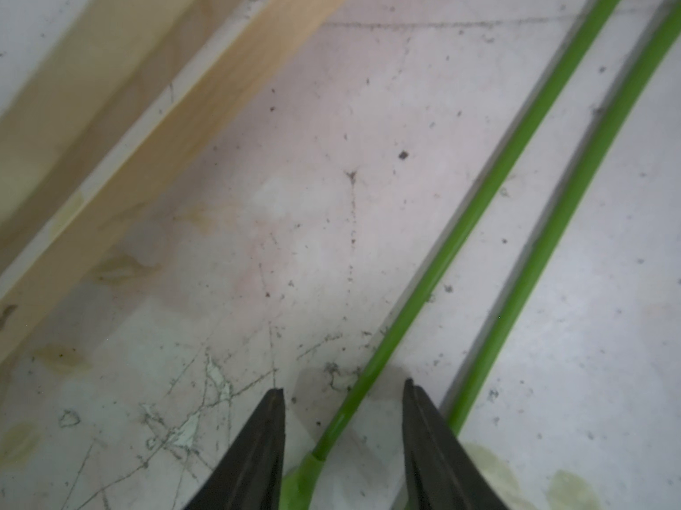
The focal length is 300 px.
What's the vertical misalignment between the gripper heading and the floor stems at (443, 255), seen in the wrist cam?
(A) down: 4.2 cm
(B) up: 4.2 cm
B
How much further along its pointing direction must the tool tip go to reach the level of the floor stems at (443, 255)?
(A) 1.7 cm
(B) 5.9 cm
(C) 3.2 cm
A
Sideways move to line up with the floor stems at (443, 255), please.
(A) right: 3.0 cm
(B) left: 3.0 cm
A
